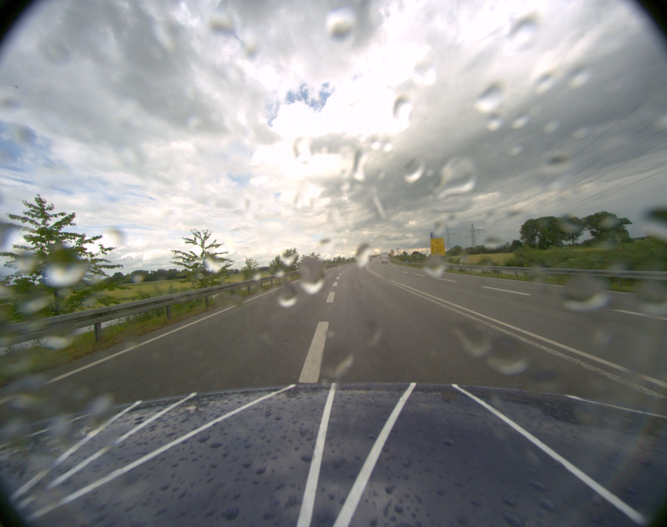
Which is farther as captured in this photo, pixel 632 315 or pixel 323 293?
pixel 323 293

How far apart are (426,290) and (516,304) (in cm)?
460

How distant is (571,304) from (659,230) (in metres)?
11.2

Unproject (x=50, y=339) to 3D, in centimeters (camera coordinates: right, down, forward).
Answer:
(-490, 126, 403)

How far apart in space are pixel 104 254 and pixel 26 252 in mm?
2288

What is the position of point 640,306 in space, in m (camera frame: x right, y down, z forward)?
(9.52, 1.25, 7.30)

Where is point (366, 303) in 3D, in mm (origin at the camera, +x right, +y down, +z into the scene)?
(1253, 1462, 9194)

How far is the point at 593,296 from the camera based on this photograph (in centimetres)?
946

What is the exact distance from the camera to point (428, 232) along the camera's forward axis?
118 feet

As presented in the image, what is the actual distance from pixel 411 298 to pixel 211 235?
16309mm

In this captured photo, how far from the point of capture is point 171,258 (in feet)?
55.1

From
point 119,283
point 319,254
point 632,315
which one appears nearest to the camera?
point 632,315

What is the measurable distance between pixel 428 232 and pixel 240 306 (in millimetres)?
32743

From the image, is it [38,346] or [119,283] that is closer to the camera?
[38,346]

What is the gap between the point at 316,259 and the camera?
7056cm

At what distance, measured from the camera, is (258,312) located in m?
8.17

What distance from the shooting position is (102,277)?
1041 centimetres

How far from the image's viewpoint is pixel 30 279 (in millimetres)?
8990

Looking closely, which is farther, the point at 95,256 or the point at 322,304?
the point at 95,256

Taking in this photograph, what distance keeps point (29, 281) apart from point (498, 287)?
2053 cm

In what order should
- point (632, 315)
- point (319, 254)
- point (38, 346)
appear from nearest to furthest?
point (38, 346) → point (632, 315) → point (319, 254)

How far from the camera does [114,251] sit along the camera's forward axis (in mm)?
10351

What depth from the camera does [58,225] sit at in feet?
30.0
